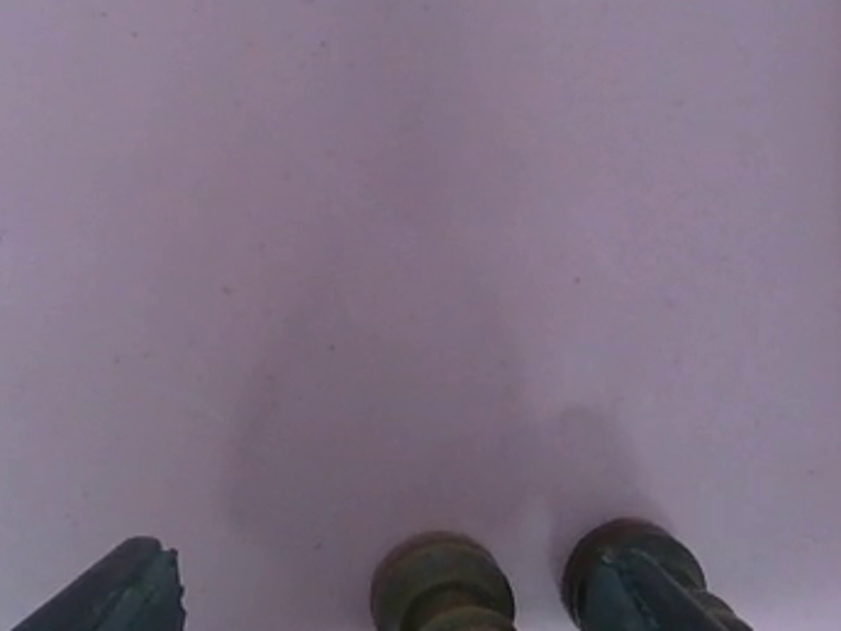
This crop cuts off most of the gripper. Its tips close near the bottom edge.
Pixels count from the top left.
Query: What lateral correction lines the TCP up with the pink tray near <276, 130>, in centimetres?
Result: Left by 1.4 centimetres
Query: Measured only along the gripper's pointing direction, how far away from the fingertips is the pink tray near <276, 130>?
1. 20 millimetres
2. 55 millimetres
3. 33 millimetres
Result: 3
